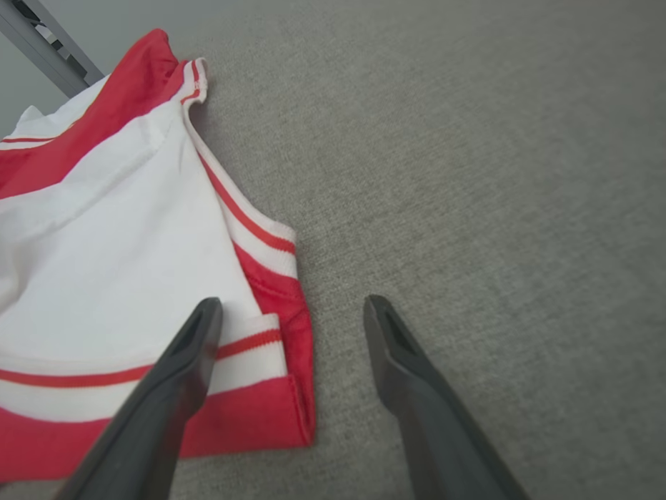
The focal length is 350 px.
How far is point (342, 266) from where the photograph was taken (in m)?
0.111

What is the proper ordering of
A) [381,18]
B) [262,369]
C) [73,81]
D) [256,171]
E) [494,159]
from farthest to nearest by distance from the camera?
[73,81] → [381,18] → [256,171] → [494,159] → [262,369]

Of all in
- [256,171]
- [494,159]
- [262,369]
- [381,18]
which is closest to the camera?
[262,369]

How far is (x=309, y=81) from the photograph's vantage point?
0.552 ft

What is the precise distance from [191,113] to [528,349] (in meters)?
0.183

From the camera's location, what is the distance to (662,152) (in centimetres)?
10.6

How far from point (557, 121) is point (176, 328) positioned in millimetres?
139

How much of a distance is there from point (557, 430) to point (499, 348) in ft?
0.066

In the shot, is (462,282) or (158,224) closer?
(462,282)

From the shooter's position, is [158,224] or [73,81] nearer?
[158,224]

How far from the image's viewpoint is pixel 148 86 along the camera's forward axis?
0.204 m

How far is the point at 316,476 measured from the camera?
8.2cm

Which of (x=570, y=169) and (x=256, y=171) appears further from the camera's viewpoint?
(x=256, y=171)

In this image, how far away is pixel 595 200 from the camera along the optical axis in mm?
103

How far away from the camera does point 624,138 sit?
0.111 m

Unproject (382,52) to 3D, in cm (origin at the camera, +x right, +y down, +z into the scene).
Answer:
(2.1, -8.6, 16.4)

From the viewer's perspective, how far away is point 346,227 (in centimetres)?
11.8

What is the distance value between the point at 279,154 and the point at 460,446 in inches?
4.71

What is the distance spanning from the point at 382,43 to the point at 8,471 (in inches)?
8.83

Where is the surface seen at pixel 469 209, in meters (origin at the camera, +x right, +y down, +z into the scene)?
(0.040, -0.012, 0.111)

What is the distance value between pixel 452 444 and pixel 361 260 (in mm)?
58

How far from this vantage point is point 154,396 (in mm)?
67

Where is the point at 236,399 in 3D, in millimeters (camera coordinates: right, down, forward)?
(-27, 43, 96)
